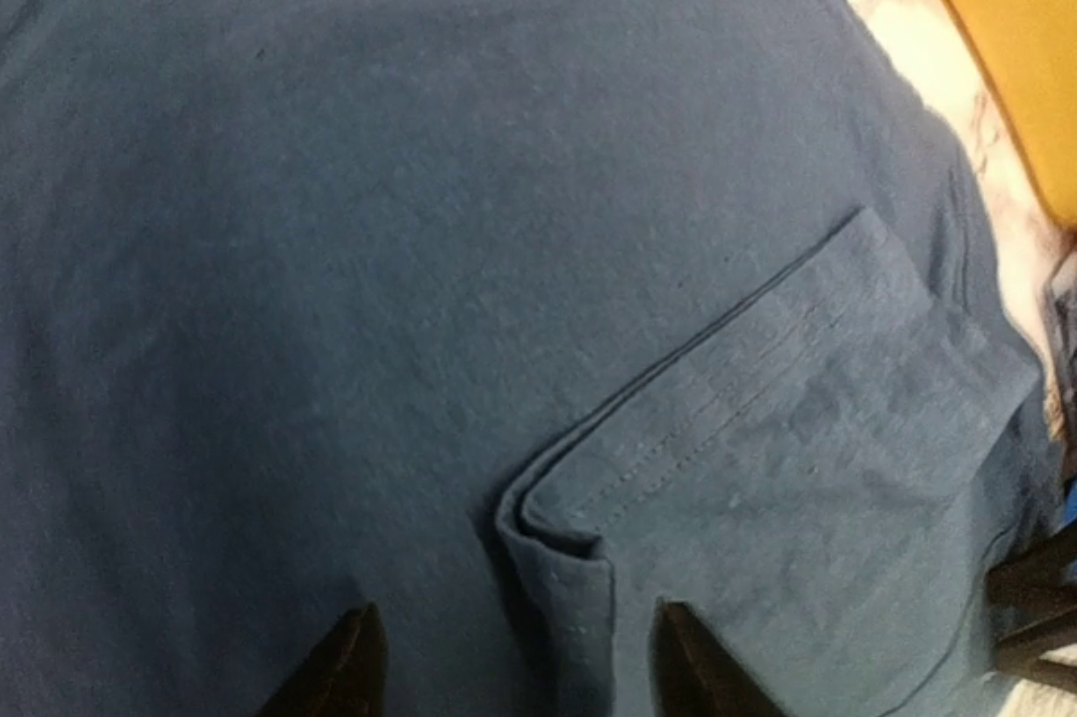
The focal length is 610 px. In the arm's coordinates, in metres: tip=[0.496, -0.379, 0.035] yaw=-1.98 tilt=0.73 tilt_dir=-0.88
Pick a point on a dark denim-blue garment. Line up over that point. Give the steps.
Dark denim-blue garment: at (488, 259)
Going straight down, the gripper lands at: (479, 607)
Gap right in the picture ≈ 0.003 m
Gap up in the picture ≈ 0.072 m
Picture right, in the arm's axes = (cos(yaw), sin(yaw)) = (cos(-1.98), sin(-1.98)) = (-0.398, -0.917)
Picture up, in the arm's axes = (-sin(yaw), cos(yaw)) = (0.917, -0.398)
Move = gap right × picture right + gap up × picture up = 0.003 × (-0.398, -0.917) + 0.072 × (0.917, -0.398) = (0.065, -0.031) m
Target = tip + move = (0.496, -0.379) + (0.065, -0.031) = (0.561, -0.410) m
Length of the move = √(0.065² + (-0.031)²) = 0.072 m
Already lined up (within 0.02 m)? 0.072 ≥ 0.02, so no
